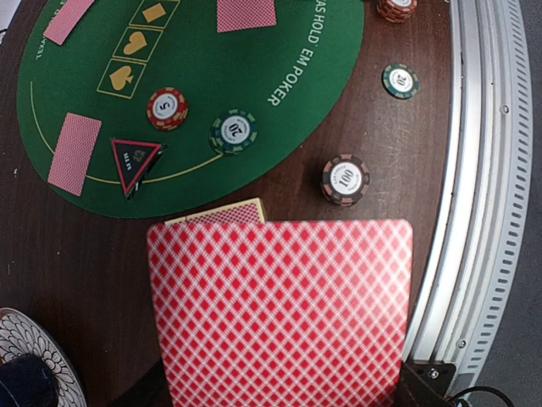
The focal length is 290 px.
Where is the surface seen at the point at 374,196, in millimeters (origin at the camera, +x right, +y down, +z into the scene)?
(92, -15, 260)

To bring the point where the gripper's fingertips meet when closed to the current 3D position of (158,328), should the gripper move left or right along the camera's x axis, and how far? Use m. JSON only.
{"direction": "left", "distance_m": 0.032}

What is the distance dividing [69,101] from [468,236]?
485mm

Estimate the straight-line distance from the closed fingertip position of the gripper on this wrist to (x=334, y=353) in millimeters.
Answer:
36

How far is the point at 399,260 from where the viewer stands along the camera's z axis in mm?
63

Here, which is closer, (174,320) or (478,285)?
(174,320)

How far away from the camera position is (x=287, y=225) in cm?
6.1

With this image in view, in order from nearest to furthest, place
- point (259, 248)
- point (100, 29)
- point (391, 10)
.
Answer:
point (259, 248)
point (391, 10)
point (100, 29)

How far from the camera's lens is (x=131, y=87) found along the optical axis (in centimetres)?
26.3

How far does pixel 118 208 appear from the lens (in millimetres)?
267

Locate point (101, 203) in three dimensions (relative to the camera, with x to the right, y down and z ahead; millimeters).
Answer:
(-191, -10, 268)

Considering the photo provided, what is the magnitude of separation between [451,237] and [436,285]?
2.03 inches

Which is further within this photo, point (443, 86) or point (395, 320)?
point (443, 86)

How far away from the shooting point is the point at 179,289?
2.48 inches

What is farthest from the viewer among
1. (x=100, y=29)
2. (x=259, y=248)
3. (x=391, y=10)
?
(x=100, y=29)

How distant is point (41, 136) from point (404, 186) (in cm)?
43.1

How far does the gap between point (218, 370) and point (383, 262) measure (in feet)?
0.161

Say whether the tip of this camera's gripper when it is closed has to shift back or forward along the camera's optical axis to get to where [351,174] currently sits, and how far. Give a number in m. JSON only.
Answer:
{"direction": "forward", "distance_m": 0.133}

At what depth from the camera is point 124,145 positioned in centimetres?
25.4

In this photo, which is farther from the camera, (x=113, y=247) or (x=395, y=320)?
(x=113, y=247)

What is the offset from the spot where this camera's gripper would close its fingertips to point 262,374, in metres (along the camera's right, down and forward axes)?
(-0.005, -0.012, -0.029)

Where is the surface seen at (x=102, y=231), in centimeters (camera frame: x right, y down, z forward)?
(-19.1, 2.1, 27.1)

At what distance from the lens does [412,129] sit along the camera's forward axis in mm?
256

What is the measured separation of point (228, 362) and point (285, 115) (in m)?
0.234

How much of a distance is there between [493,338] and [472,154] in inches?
8.67

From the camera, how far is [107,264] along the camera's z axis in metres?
0.272

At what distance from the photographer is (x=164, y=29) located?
0.853ft
